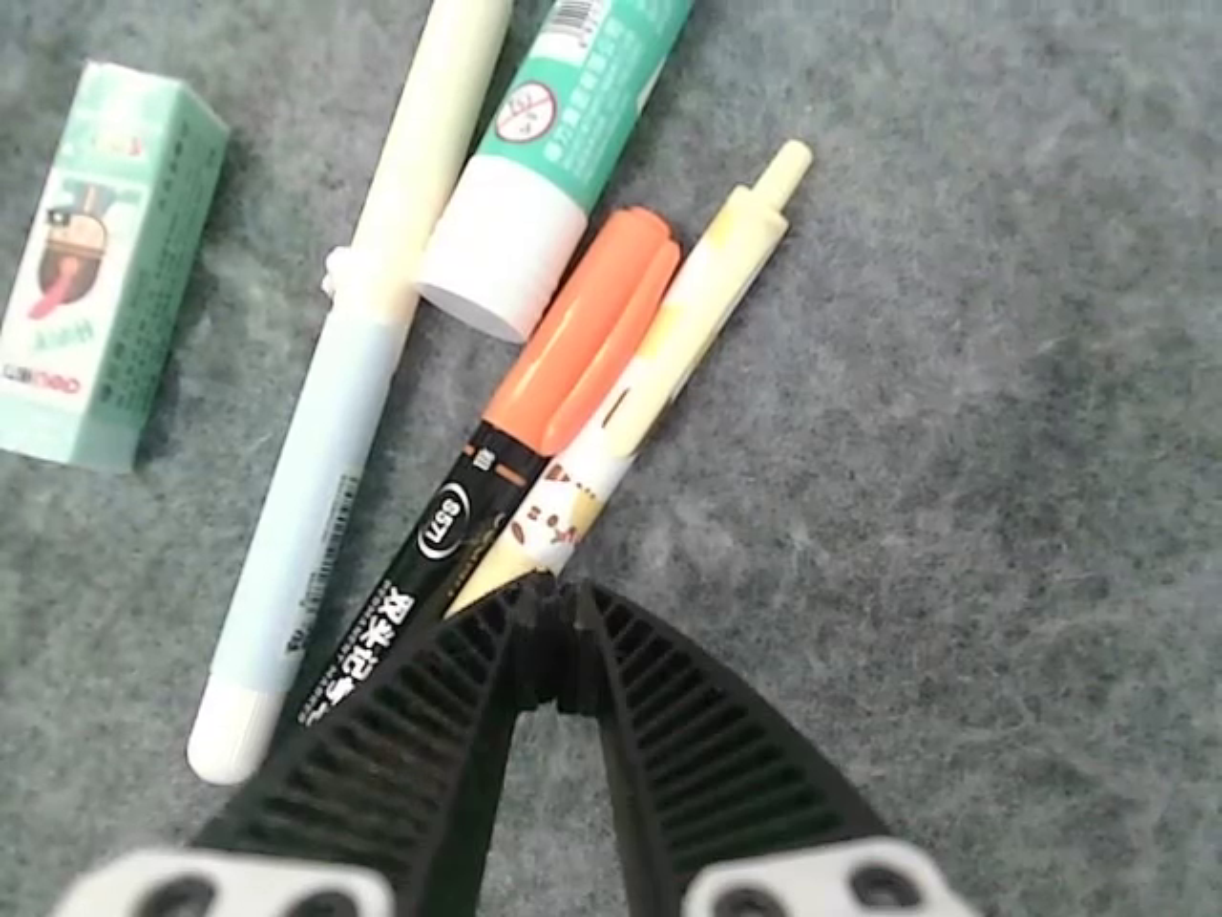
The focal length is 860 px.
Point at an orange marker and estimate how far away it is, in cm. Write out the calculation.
Pixel: (600, 316)
Opposite edges: (458, 457), (522, 498)
Size in pixels = sqrt((522 - 458)**2 + (498 - 457)**2) = 76 px
Actual size ~ 1.1 cm
Depth = focal length * actual size / size in pixels = 860 * 1.1 / 76 = 12.4 cm
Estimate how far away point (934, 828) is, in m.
0.131
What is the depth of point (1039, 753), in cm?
13.3
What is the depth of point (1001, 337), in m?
0.141
